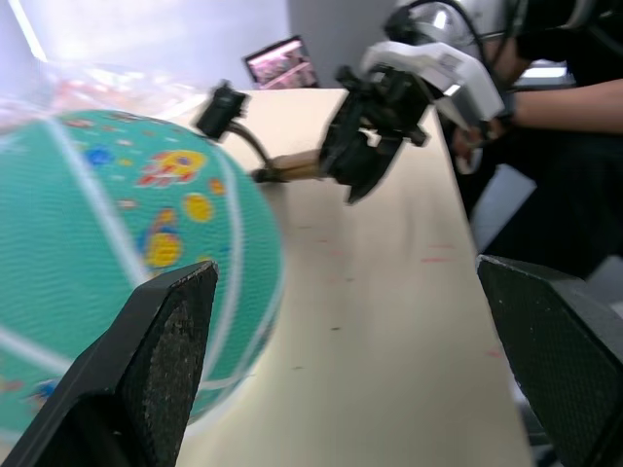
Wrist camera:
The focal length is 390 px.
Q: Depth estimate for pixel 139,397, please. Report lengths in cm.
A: It's roughly 6.0 cm from the lens.
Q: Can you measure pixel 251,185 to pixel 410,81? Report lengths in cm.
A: My estimate is 13.5 cm.
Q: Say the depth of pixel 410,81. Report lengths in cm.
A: 25.6 cm or so.
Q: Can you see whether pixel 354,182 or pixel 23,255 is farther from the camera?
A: Pixel 354,182, it's more distant.
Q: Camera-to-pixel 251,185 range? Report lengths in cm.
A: Somewhere near 20.8 cm.
